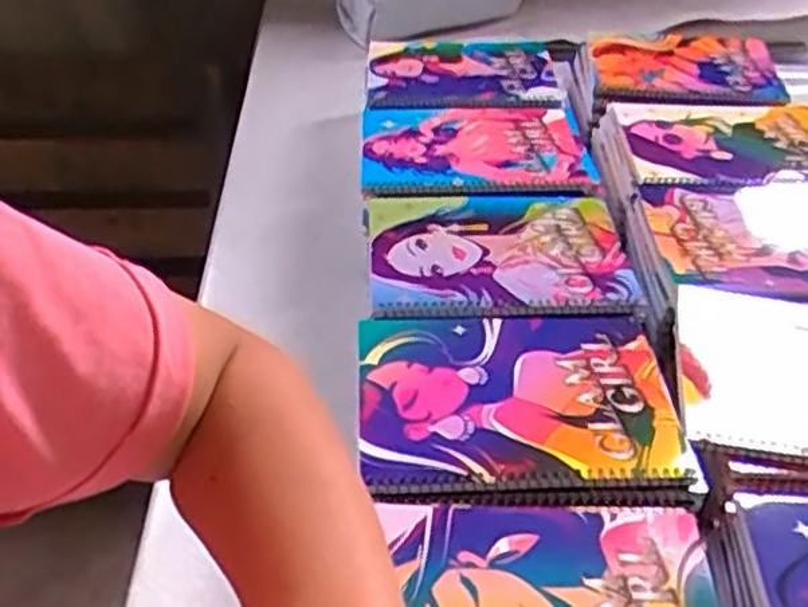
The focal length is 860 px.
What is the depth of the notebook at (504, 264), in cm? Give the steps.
Edges: (369, 255), (626, 255)
Actual size ≈ 20.3 cm
Size in pixels = 626 - 369 = 257 px
Depth = focal length * actual size / size in pixels = 860 * 20.3 / 257 = 67.9 cm
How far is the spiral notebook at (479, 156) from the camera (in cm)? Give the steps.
Edges: (362, 152), (588, 149)
Actual size ≈ 21.2 cm
Size in pixels = sqrt((588 - 362)^2 + (152 - 149)^2) = 226 px
Depth = focal length * actual size / size in pixels = 860 * 21.2 / 226 = 80.7 cm
